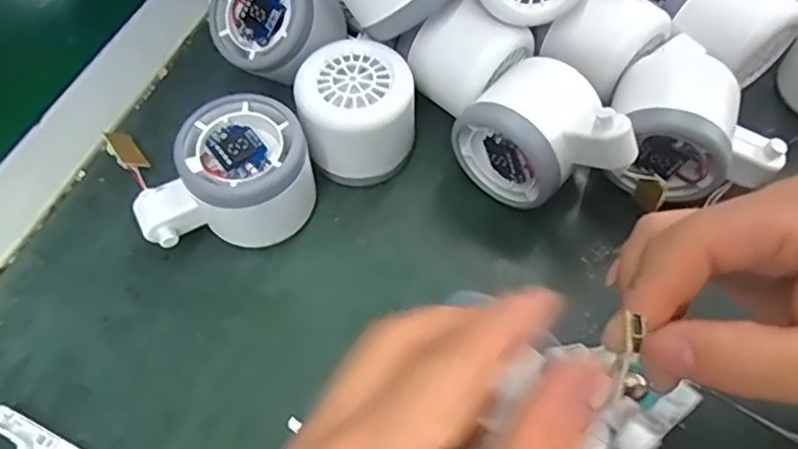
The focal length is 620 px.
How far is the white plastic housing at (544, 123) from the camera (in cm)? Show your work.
Endpoints: (519, 61), (626, 168)
True size ≈ 7.4 cm
Size in the image = √((626 - 519)² + (168 - 61)²) = 151 px
Depth = focal length · true size / size in the image = 620 · 7.4 / 151 = 30.4 cm
